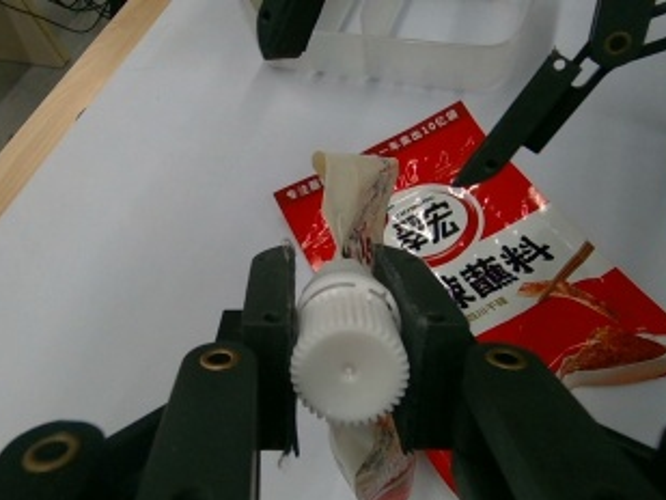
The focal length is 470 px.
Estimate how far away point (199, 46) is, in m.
0.477
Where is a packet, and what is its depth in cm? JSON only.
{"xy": [542, 296], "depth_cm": 26.7}
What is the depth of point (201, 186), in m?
0.381
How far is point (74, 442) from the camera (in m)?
0.061
